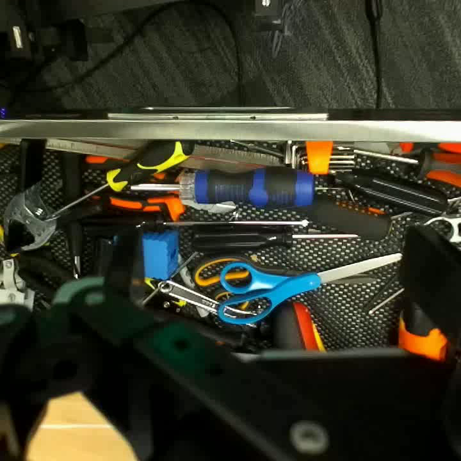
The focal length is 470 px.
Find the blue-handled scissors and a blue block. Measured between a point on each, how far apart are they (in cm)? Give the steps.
Blue-handled scissors: at (271, 287), depth ≈ 53.2 cm
Blue block: at (161, 242), depth ≈ 49.5 cm
Offset in the image plane ≈ 13.2 cm
Depth offset = 53.2 - 49.5 = 3.7 cm
Total distance = sqrt(offset in the image plane^2 + depth offset^2) = sqrt(13.2^2 + 3.7^2) = 13.7 cm
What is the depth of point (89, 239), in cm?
54.4
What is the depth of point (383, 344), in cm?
54.4
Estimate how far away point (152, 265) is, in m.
0.51
